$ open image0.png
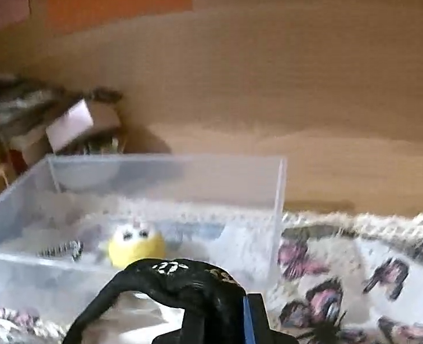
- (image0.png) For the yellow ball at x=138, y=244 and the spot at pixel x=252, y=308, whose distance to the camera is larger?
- The yellow ball at x=138, y=244
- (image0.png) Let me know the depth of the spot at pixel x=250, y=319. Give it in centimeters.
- 9.5 centimeters
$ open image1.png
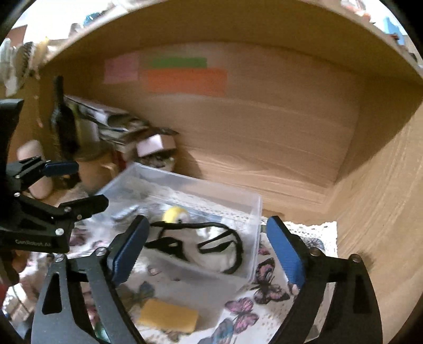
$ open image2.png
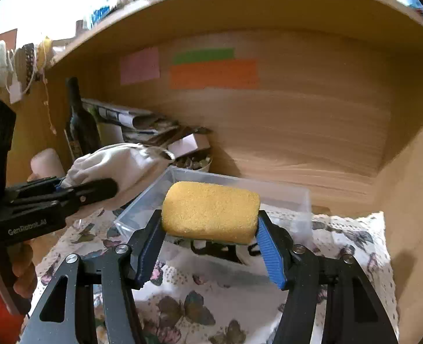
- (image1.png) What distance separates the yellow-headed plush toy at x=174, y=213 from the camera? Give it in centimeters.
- 25.1 centimeters
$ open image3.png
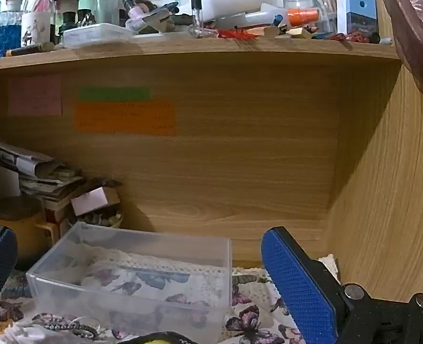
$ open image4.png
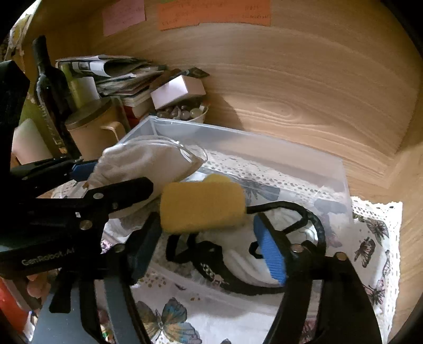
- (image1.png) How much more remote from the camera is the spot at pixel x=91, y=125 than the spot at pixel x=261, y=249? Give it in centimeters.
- 5.6 centimeters
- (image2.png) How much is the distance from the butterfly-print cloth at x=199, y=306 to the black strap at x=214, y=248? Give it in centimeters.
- 8.5 centimeters
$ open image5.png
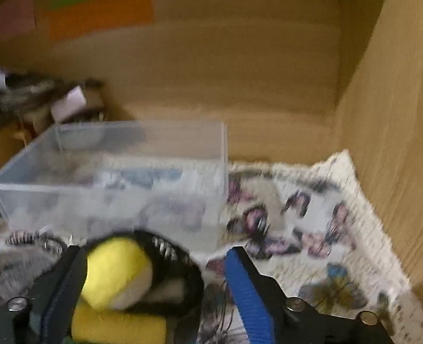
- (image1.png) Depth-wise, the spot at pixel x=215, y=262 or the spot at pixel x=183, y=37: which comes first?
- The spot at pixel x=215, y=262
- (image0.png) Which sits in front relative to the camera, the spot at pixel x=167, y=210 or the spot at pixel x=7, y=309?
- The spot at pixel x=7, y=309
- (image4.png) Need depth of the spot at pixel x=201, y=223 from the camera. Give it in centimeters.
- 10.5 centimeters
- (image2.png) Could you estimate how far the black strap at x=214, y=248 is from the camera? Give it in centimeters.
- 20.2 centimeters
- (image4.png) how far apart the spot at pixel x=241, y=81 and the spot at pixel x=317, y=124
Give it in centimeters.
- 15.4 centimeters
